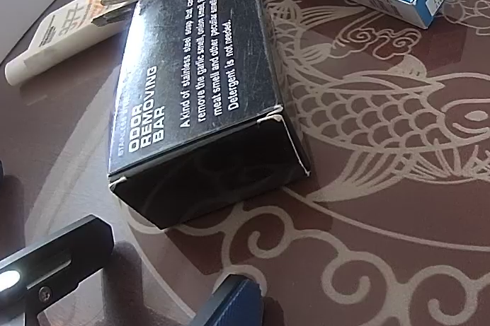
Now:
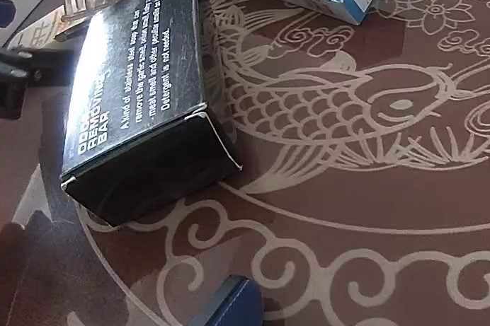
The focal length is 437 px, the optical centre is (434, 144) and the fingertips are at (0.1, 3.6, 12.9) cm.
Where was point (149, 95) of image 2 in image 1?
[212, 92]
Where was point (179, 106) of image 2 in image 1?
[250, 106]
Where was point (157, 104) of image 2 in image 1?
[223, 102]
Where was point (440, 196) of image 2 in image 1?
out of view
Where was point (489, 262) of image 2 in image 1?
out of view
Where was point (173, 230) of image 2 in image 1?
[230, 236]
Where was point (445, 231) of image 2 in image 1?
out of view
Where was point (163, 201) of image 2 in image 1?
[218, 204]
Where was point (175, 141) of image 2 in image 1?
[237, 142]
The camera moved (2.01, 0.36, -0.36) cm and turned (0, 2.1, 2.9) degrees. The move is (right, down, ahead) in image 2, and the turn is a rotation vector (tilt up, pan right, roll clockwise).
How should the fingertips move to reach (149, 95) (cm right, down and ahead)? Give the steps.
Match in image 1: (212, 92)
Lens distortion: too large to triangulate
Depth by eye ≈ 11.6 cm
Right of the camera ≈ -9.0 cm
Down from the camera ≈ -1.5 cm
From the fingertips = (right, down, depth) - fingertips = (-9.0, -1.5, 11.6) - (0.1, 3.6, 12.9) = (-9.1, -5.1, -1.3) cm
Would the fingertips close on that exact spot? no
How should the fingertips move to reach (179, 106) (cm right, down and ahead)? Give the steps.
Match in image 1: (250, 106)
Lens distortion: too large to triangulate
Depth by eye ≈ 11.1 cm
Right of the camera ≈ -7.4 cm
Down from the camera ≈ -1.1 cm
From the fingertips = (right, down, depth) - fingertips = (-7.4, -1.1, 11.1) - (0.1, 3.6, 12.9) = (-7.5, -4.7, -1.8) cm
Would the fingertips close on that exact spot? no
